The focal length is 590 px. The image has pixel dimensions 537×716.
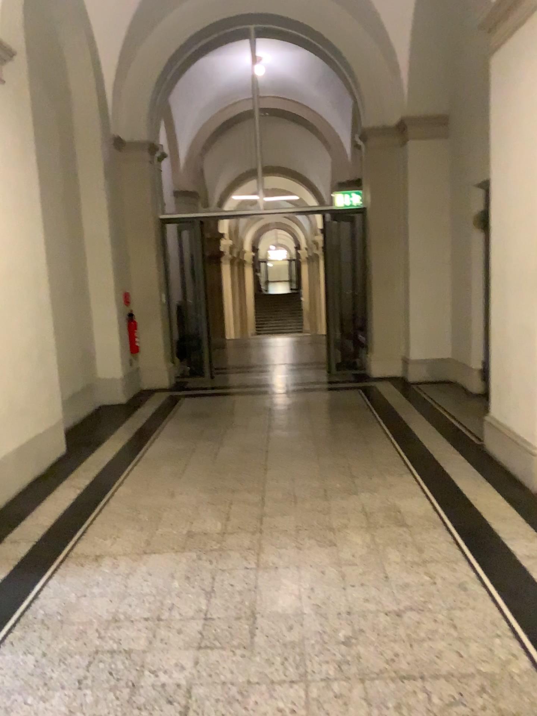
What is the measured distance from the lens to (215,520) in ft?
11.3

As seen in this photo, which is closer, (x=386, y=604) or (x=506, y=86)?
(x=386, y=604)

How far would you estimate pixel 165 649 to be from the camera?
2277 millimetres

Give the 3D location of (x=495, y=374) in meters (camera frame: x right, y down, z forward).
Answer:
(1.59, 0.13, 4.18)

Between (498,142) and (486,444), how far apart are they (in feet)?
6.89

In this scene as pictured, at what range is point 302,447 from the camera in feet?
15.5

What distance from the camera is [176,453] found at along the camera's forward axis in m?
4.68

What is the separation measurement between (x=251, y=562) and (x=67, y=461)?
2245mm

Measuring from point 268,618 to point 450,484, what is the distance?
1.79 meters

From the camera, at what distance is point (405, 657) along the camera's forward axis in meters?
2.17

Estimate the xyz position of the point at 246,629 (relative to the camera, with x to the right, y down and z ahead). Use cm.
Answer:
(-9, 109, 237)

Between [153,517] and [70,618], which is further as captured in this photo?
[153,517]

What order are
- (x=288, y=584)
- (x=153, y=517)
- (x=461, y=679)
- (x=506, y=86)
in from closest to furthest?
1. (x=461, y=679)
2. (x=288, y=584)
3. (x=153, y=517)
4. (x=506, y=86)

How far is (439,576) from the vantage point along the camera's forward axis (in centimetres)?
270

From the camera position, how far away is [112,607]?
8.46 feet

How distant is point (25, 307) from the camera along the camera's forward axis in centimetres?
438

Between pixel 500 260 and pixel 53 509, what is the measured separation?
3.35m

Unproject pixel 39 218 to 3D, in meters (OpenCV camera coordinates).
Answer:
(-1.78, -1.06, 4.58)

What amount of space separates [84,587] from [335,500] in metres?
1.55

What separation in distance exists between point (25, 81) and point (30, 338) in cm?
190

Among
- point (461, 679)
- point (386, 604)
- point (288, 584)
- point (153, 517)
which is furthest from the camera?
point (153, 517)

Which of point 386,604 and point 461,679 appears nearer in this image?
point 461,679

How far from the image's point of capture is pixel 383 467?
418cm
